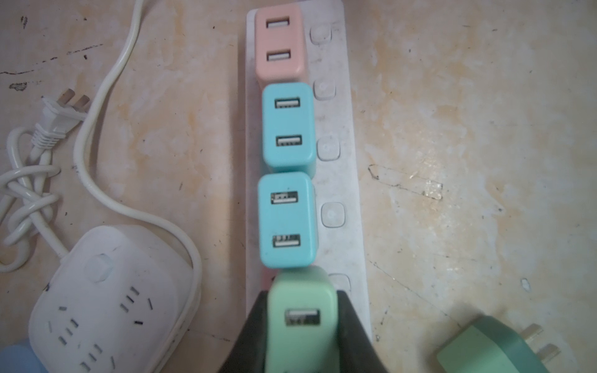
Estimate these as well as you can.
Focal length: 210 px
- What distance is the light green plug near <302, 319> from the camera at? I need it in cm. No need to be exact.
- 7 centimetres
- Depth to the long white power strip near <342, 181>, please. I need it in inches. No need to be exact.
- 5 inches
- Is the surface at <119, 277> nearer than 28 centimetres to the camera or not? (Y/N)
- Y
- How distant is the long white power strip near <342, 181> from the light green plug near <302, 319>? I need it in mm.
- 84 millimetres
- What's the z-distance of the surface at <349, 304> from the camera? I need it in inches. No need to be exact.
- 3 inches
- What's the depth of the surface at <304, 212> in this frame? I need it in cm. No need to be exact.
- 9 centimetres
